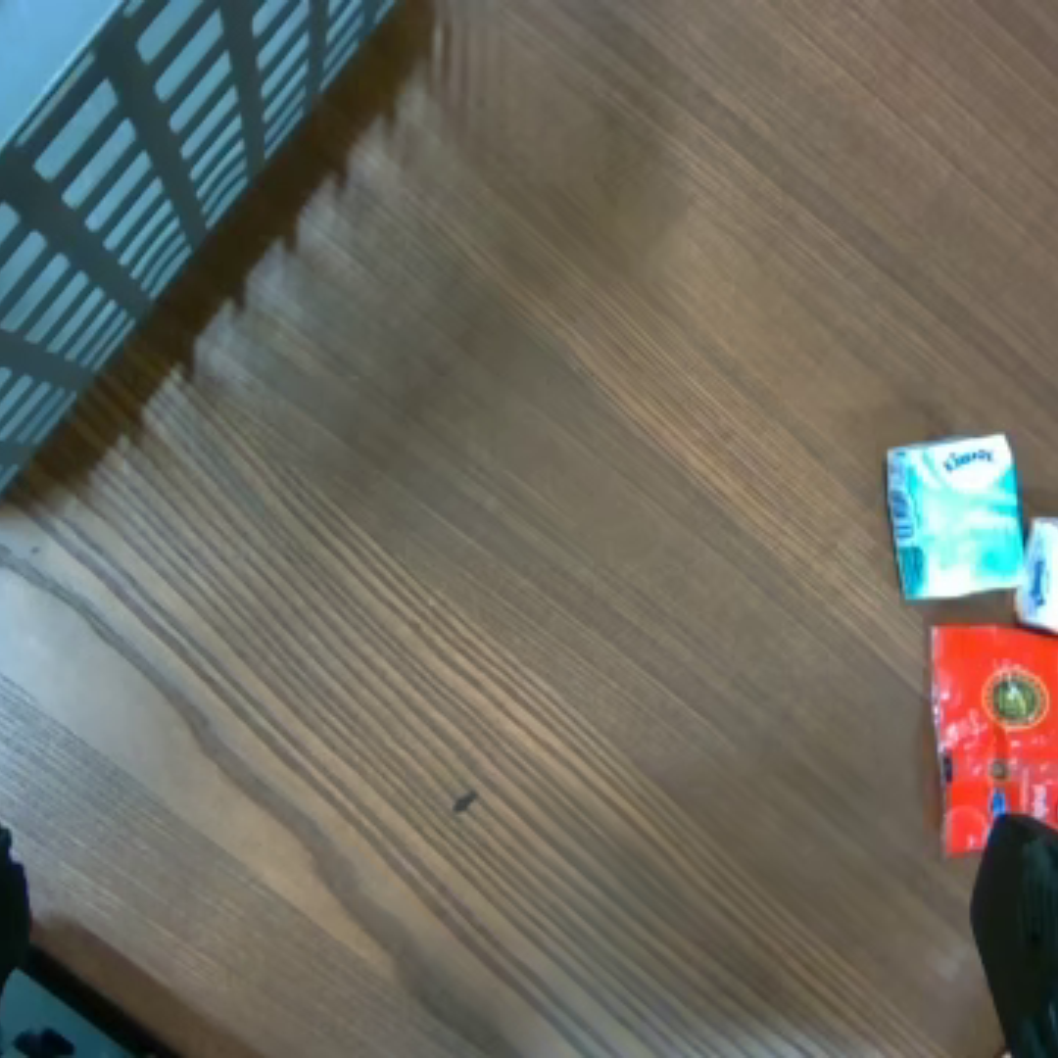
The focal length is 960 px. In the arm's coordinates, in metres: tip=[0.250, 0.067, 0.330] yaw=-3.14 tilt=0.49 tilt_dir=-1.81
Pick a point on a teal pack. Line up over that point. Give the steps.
Teal pack: at (953, 495)
Where the gripper would land: (402, 616)
Offset right in the image ≈ 0.251 m
Offset up in the image ≈ 0.059 m
Image right, in the arm's axes = (cos(yaw), sin(yaw)) = (cos(-3.14), sin(-3.14)) = (-1.000, -0.002)
Image up, in the arm's axes = (-sin(yaw), cos(yaw)) = (0.002, -1.000)
Move = offset right × image right + offset up × image up = 0.251 × (-1.000, -0.002) + 0.059 × (0.002, -1.000) = (-0.251, -0.060) m
Target = tip + move = (0.250, 0.067) + (-0.251, -0.060) = (-0.001, 0.007) m
Distance to move = √((-0.251)² + (-0.060)²) = 0.258 m
Lined up to begin with (within 0.02 m)? 0.258 ≥ 0.02, so no
